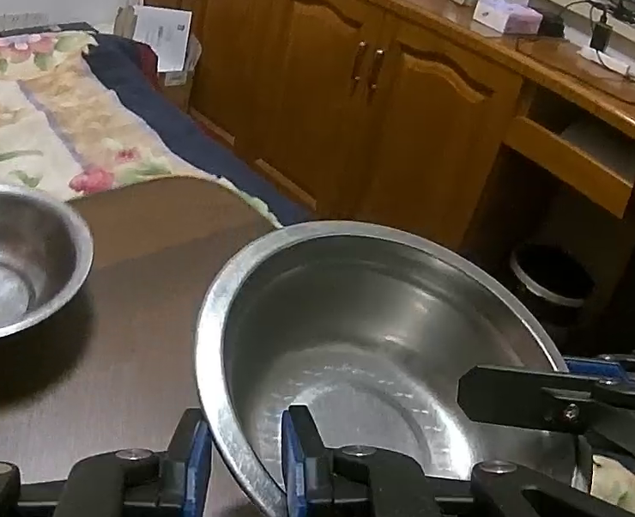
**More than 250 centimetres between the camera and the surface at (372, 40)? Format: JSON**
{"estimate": false}

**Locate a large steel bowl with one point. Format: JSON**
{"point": [357, 361]}

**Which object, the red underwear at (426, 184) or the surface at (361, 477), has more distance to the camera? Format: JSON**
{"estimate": null}

